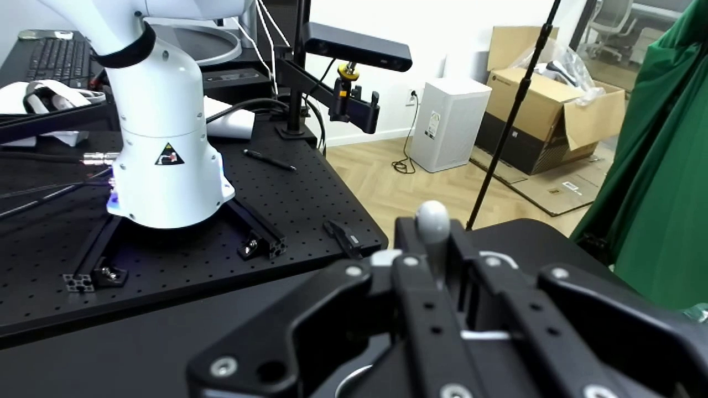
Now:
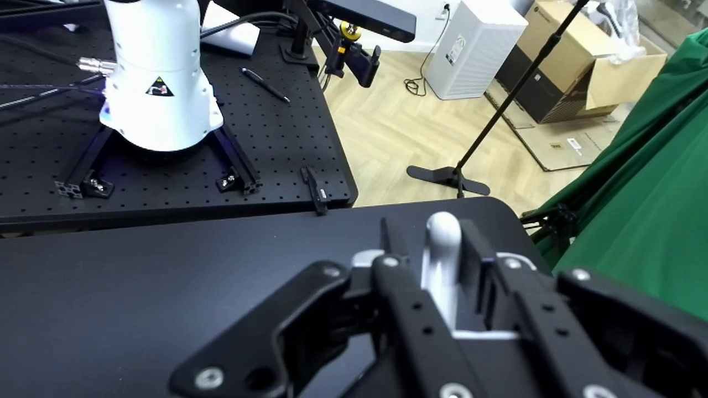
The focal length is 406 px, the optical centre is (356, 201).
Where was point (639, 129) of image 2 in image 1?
[637, 138]
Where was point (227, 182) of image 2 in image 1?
[249, 249]
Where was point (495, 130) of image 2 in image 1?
[491, 189]
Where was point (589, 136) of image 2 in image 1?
[582, 177]
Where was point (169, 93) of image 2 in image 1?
[179, 160]
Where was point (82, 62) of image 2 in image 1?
[86, 157]
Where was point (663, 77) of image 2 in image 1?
[640, 86]
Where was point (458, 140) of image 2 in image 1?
[459, 205]
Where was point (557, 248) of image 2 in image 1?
hidden
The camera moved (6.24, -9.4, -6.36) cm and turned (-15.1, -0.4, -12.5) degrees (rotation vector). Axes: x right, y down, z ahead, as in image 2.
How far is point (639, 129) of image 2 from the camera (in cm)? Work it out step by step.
Match in image 1: (637, 138)
Lens distortion: small
Without the rotation = (637, 138) rotated by (15.1, 0.4, 12.5) degrees = (677, 91)
Shift in x = 677 - 639 = 38 px
Pixels from centre = 677 - 356 = 321 px
Depth = (focal length * move right - pixels from centre * move ahead) / shift = (406 * 6.24 - 321 * (-6.36)) / 38 = (2533.44 - (-2041.56)) / 38 = 4575 / 38 = 120.4 cm
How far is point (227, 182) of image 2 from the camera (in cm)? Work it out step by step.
Match in image 1: (249, 249)
Lens distortion: small
Without the rotation = (249, 249) rotated by (15.1, 0.4, 12.5) degrees = (255, 118)
Shift in y = 118 - 182 = -64 px
Pixels from centre = 118 - 201 = -83 px
Depth = (focal length * move down - pixels from centre * move ahead) / shift = (406 * (-9.4) - (-83) * (-6.36)) / (-64) = (-3816.4 - 527.88) / (-64) = -4344.28 / (-64) = 67.9 cm
